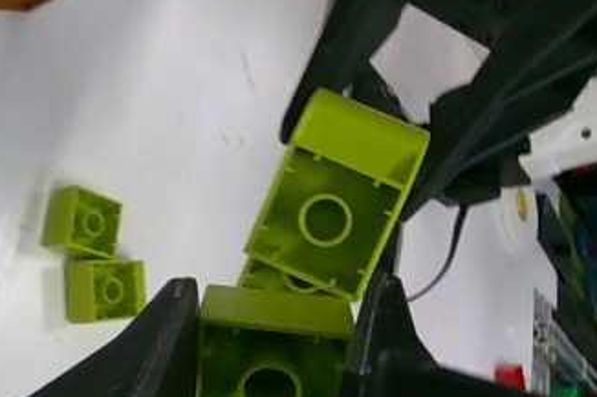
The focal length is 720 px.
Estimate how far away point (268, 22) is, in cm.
55.9
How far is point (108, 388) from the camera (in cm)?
9.0
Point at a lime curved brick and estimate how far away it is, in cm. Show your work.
Position in the image: (350, 167)
Edge pixels: (303, 278), (374, 109)
Apparent span = sqrt((374 - 303)^2 + (278 - 109)^2) = 183 px
Actual span ≈ 4.7 cm
Depth = focal length * actual span / apparent span = 720 * 4.7 / 183 = 18.5 cm
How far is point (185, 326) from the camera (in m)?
0.12
